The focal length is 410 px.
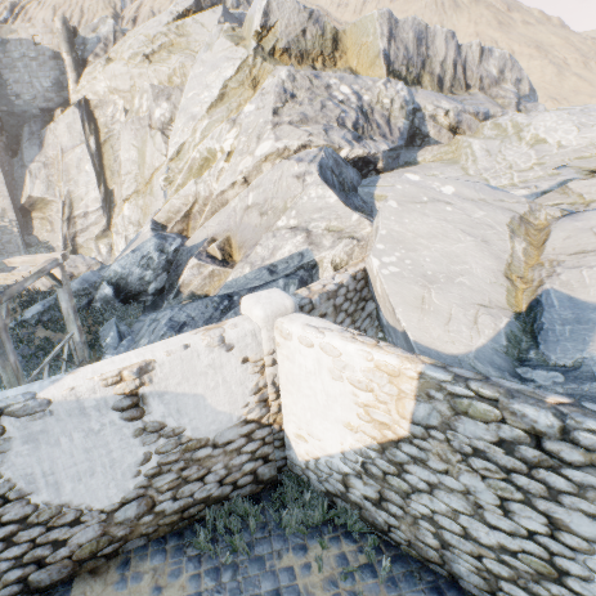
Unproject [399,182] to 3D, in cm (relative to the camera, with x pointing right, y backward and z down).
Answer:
(220, -898, -254)

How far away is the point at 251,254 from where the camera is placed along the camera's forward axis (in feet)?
34.7

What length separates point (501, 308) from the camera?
6.21m

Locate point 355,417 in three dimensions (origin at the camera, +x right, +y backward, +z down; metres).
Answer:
(0.77, -5.64, 1.60)

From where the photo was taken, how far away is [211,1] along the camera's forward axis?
109 ft

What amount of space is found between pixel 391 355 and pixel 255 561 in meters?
3.57

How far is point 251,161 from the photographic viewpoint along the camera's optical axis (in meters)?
13.8

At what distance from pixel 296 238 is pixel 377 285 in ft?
10.6

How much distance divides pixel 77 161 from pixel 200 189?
69.4 ft

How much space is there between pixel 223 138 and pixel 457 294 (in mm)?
12516

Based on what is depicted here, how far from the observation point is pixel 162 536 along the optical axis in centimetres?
632

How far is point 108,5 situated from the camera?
60.7 meters

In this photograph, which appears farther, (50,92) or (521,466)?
(50,92)

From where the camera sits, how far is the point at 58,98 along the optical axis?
32310mm

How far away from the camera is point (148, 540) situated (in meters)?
6.24

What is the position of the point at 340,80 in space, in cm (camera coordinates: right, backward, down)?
(180, -1743, -938)

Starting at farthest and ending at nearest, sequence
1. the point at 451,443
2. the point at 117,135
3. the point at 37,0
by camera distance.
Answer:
the point at 37,0 → the point at 117,135 → the point at 451,443

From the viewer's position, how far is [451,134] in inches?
771

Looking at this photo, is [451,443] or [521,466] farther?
[451,443]

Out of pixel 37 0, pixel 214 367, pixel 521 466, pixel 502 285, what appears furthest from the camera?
pixel 37 0

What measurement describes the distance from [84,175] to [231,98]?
15186 mm

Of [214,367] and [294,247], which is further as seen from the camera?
[294,247]

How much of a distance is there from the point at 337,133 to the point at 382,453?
12159mm
